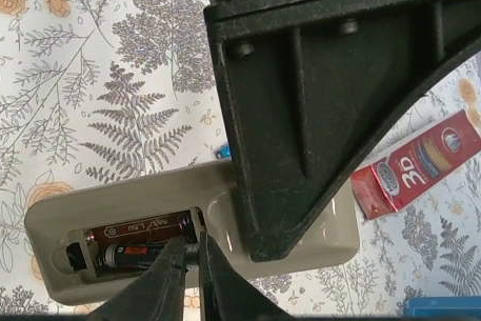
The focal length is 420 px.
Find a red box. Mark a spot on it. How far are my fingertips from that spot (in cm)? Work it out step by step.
Where the fingertips would meet: at (192, 245), depth ≈ 14.9 cm
Red box: at (417, 163), depth ≈ 44.4 cm
Forward = object depth − fingertip depth = 44.4 − 14.9 = 29.5 cm
Right of the fingertips ≈ 24.0 cm
Down from the fingertips ≈ -5.0 cm
Total distance = √(forward² + right² + down²) = √(29.5² + 24.0² + (-5.0)²) = 38.4 cm
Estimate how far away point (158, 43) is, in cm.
38.2
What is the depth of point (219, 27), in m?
0.112
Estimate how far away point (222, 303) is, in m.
0.084
